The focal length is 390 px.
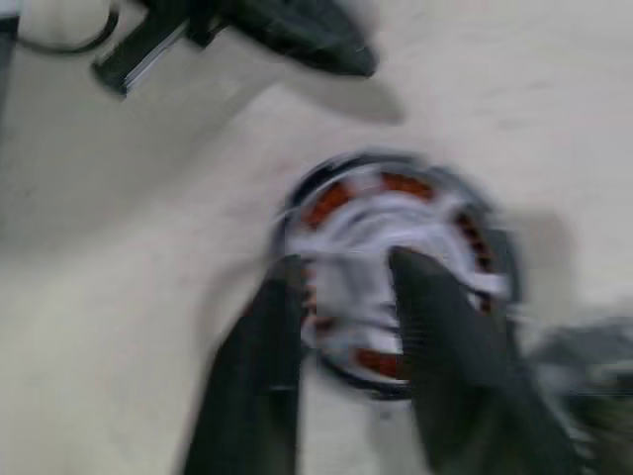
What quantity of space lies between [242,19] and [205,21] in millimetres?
23

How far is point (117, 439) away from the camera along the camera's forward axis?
0.145 meters

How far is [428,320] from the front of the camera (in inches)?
2.76

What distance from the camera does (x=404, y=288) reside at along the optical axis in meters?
0.084

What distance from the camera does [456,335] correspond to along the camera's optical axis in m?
0.063

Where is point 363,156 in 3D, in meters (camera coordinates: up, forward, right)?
(0.030, 0.148, 0.019)

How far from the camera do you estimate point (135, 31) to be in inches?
5.97

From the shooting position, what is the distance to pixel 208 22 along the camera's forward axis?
0.523 feet

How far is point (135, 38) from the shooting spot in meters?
0.150

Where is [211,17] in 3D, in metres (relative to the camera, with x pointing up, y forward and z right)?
(0.089, 0.157, -0.041)

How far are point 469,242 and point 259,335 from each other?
94 mm

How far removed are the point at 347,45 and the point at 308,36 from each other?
0.015 metres

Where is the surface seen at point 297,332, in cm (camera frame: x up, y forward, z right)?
(-1.8, 7.5, -0.3)

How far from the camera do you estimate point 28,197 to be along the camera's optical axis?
8.22 inches

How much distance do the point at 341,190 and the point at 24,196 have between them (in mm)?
179

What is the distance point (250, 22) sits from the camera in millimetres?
145

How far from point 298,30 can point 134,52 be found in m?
0.064

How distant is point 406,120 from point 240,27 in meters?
0.105
